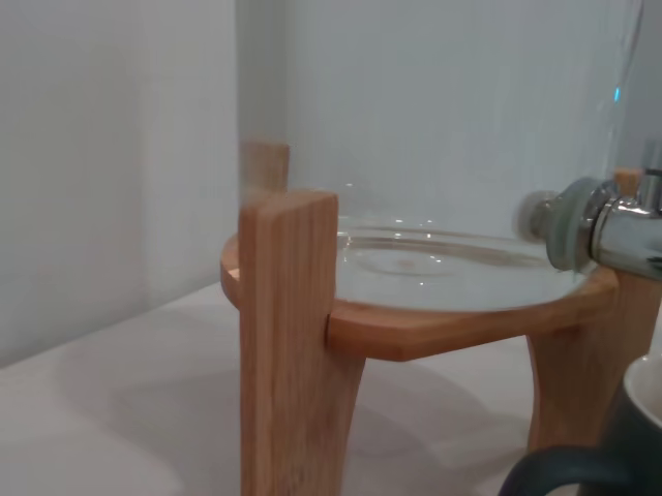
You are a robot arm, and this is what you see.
**Depth estimate for the point at 543,298, please.
[1] 35.3cm
[2] 8.6cm
[3] 13.8cm
[4] 22.0cm**
4

**depth of the point at 50,83
[1] 57.5cm
[2] 89.2cm
[3] 37.0cm
[4] 138.4cm**
3

**What is the depth value of the point at 267,147?
[1] 47.8cm
[2] 22.4cm
[3] 102.0cm
[4] 10.5cm**
2

**The point at 216,370 — depth?
[1] 172.7cm
[2] 37.8cm
[3] 80.8cm
[4] 17.7cm**
2

**Estimate the camera's range to the point at 416,286.
[1] 21.7cm
[2] 11.0cm
[3] 42.9cm**
1

